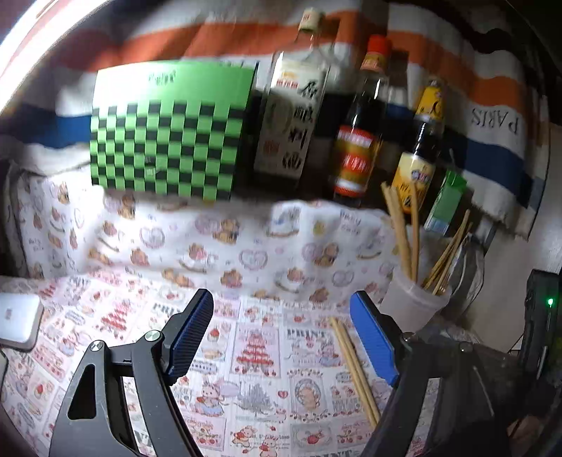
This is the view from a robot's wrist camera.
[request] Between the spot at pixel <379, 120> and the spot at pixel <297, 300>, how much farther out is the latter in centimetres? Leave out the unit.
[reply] 8.3
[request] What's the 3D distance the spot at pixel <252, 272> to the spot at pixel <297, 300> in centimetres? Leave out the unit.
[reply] 8.5
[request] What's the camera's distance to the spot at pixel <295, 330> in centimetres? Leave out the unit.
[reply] 26.2
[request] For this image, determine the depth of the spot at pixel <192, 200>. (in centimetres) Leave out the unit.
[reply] 22.2
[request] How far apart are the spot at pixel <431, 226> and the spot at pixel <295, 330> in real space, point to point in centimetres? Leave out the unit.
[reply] 26.9
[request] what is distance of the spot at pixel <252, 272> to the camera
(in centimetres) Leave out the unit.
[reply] 28.1
